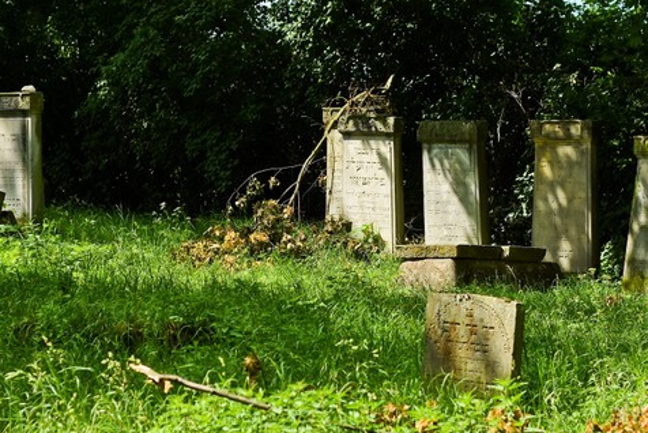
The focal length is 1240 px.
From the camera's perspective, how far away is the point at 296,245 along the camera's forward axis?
13.1 m

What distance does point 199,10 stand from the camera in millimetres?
17239

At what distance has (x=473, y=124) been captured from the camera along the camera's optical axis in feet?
45.0

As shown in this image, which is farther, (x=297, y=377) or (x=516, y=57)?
(x=516, y=57)

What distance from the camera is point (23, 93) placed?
15167 mm

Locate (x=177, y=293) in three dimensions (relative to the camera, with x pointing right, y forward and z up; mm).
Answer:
(-1155, 9727, -607)

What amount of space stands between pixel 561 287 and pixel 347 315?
3.77 meters

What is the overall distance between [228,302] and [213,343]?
53.4 inches

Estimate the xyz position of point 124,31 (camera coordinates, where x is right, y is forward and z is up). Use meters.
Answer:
(-2.99, 18.50, 2.76)

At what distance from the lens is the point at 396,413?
591 centimetres

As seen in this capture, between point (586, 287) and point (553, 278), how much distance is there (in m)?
0.58

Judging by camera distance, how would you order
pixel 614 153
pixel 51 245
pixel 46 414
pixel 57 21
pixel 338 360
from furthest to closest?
pixel 57 21 > pixel 614 153 > pixel 51 245 > pixel 338 360 > pixel 46 414

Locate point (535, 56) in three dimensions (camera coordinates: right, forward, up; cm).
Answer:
(278, 1629, 210)

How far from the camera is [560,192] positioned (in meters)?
13.7

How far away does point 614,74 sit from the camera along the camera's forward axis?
1543 cm

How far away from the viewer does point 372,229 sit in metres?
14.3

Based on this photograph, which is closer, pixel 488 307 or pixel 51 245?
pixel 488 307

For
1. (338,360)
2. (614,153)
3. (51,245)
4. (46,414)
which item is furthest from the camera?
(614,153)

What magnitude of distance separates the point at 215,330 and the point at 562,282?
5.45 meters

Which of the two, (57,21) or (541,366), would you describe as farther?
(57,21)

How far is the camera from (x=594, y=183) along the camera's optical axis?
536 inches

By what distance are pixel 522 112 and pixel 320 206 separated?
10.2 feet

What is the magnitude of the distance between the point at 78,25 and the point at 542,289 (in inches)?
387
